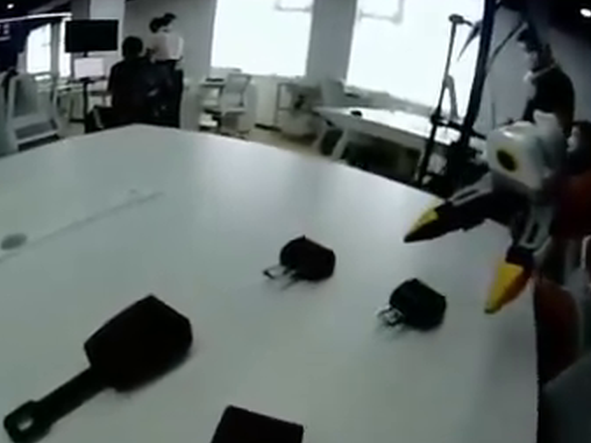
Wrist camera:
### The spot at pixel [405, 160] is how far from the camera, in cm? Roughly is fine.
The depth is 296 centimetres.

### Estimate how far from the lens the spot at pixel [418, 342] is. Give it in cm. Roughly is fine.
Approximately 32 centimetres.

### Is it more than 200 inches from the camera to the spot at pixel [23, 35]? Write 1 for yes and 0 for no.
0

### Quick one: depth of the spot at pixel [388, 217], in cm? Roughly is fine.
About 59 centimetres.

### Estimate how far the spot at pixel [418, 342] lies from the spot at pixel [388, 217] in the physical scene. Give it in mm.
Roughly 297 millimetres in a straight line.

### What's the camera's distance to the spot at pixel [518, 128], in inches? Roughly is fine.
The camera is 12 inches from the spot at pixel [518, 128].

